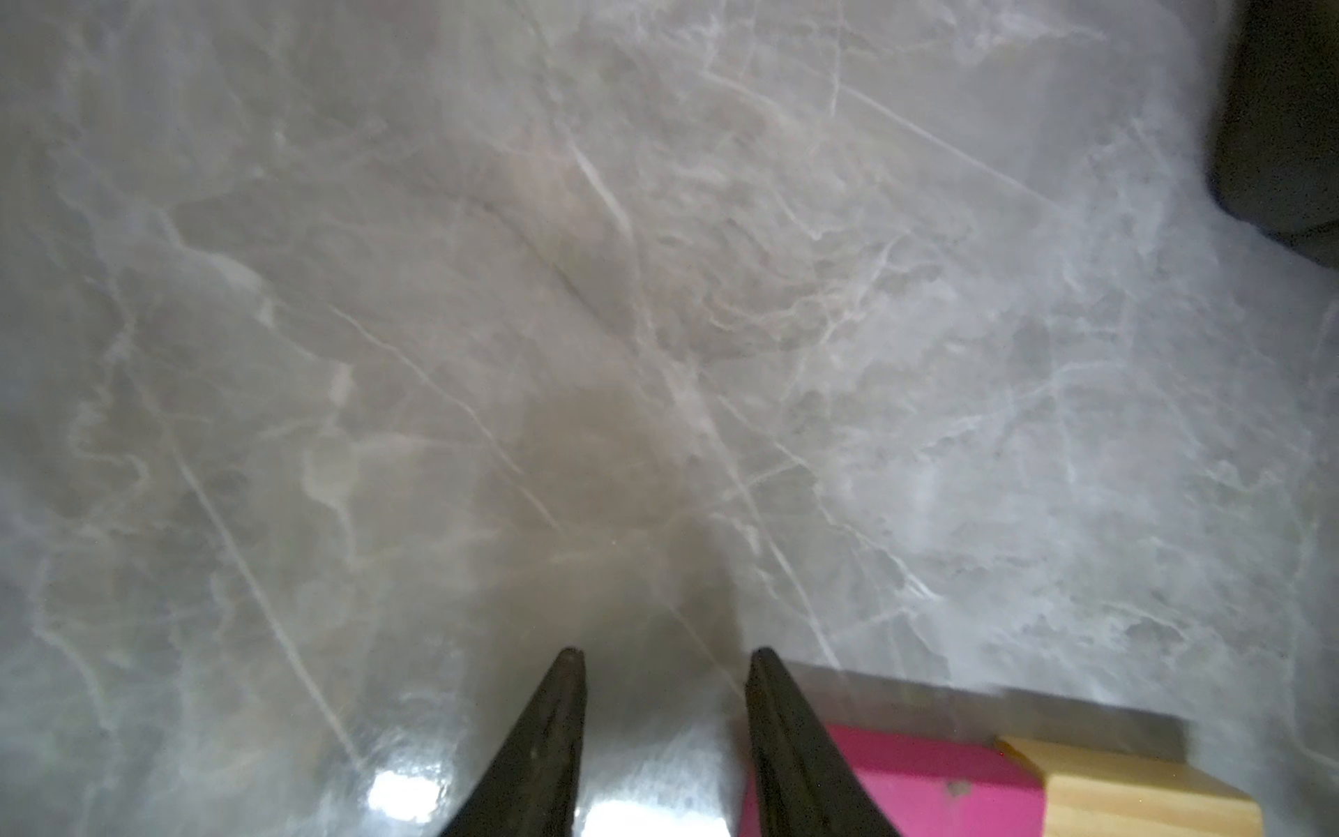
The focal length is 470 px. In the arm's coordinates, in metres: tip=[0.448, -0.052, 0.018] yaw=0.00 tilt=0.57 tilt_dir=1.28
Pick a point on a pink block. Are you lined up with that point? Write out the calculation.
Pink block: pixel (946, 789)
Going straight down, the gripper lands at: (662, 666)
Gap right in the image ≈ 0.056 m
Gap up in the image ≈ -0.021 m
Image right, in the arm's axes = (cos(yaw), sin(yaw)) = (cos(0.00), sin(0.00)) = (1.000, 0.000)
Image up, in the arm's axes = (-sin(yaw), cos(yaw)) = (0.000, 1.000)
Move = gap right · image right + gap up · image up = 0.056 · (1.000, 0.000) + (-0.021) · (0.000, 1.000) = (0.056, -0.021) m
Target = tip + move = (0.448, -0.052) + (0.056, -0.021) = (0.504, -0.073) m
Length of the move = √(0.056² + (-0.021)²) = 0.060 m
Lined up (within 0.02 m)? 0.060 ≥ 0.02, so no
